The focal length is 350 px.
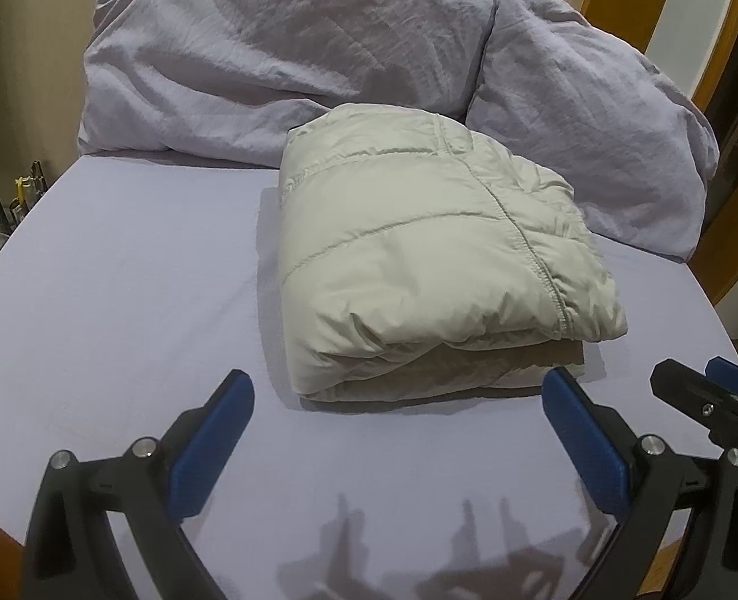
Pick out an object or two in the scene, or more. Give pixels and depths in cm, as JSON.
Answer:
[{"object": "bed", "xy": [115, 269], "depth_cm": 29.5}, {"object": "jacket", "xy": [434, 252], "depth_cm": 21.6}]

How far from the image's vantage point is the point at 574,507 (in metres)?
0.22

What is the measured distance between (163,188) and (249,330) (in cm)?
25.5

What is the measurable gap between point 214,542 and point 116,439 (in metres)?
0.10

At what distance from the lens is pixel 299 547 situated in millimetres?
187

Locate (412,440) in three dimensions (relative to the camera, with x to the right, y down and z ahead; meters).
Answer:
(0.031, 0.105, 0.248)

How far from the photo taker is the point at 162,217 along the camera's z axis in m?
0.35

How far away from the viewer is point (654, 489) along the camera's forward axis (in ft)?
0.16

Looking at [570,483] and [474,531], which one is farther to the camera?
[570,483]

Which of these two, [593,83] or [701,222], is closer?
[593,83]

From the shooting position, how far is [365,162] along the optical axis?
0.27m

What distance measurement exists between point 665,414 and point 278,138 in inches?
23.12

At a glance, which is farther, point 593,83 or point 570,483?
point 593,83

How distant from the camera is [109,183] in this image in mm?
375

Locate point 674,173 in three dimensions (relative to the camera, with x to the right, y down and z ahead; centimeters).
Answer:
(53.2, -21.3, 41.5)

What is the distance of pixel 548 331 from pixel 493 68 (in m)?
0.40

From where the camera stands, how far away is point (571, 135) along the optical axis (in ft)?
1.32

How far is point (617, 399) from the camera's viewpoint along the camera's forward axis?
0.957 ft
